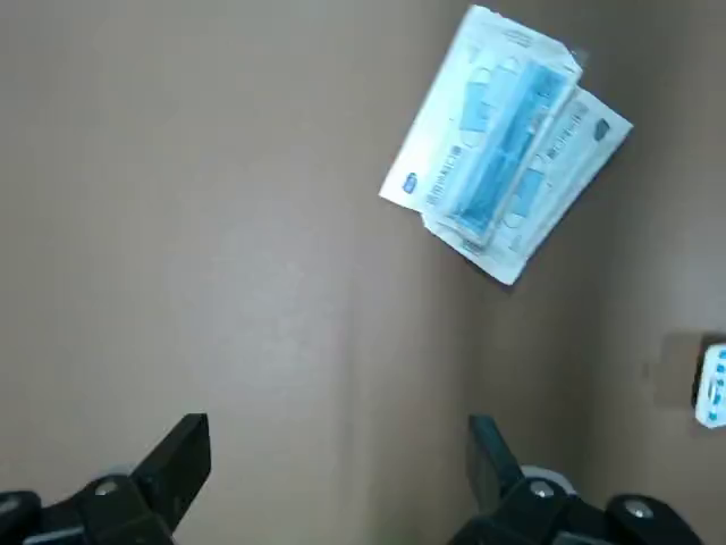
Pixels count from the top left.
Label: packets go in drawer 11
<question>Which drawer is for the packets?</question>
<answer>The packets go in drawer 11.</answer>
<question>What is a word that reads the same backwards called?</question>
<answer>A palindrome</answer>
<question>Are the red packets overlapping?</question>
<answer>Yes, but they're white and blue.</answer>
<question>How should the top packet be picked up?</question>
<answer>Gently pinch an edge without tearing it</answer>
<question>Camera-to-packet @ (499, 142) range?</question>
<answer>0.523 meters</answer>
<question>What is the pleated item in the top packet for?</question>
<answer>Covering the nose and mouth</answer>
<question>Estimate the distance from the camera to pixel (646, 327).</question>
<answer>0.586 meters</answer>
